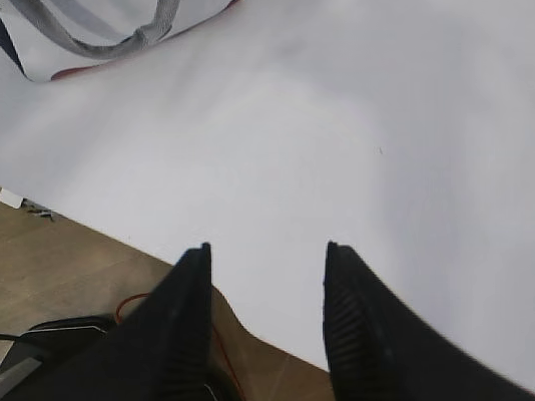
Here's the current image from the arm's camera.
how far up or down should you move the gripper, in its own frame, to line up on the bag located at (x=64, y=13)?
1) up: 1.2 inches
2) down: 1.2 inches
1)
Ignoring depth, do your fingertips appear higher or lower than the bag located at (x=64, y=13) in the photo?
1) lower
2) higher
1)
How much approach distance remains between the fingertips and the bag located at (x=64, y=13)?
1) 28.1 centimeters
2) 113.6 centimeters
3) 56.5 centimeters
1)
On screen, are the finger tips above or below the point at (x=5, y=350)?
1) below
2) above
2)
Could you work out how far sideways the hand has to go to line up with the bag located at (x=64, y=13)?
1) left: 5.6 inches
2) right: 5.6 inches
1)
